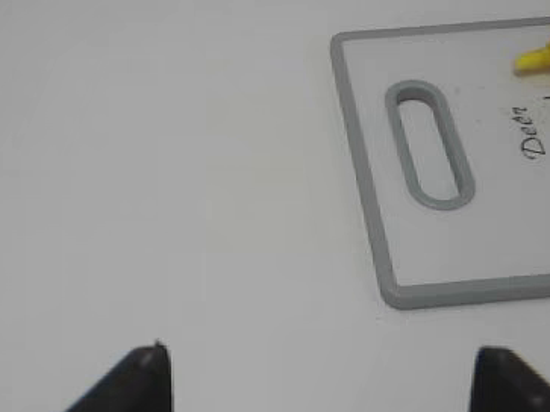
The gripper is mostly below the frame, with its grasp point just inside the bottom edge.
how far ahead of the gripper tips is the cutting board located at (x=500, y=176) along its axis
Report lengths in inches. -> 12.7 in from the fingertips.
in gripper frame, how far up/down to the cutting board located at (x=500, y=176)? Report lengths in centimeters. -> Shift 6.6 cm down.
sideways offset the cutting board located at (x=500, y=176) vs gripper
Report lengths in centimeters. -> Estimate: 11.2 cm to the right.
